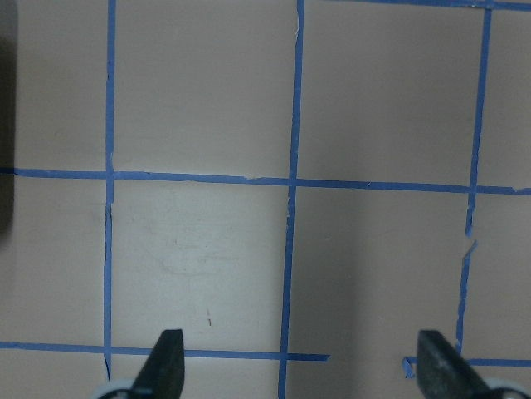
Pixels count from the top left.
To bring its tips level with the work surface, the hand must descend 358 mm.
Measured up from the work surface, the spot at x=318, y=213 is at 0 mm.
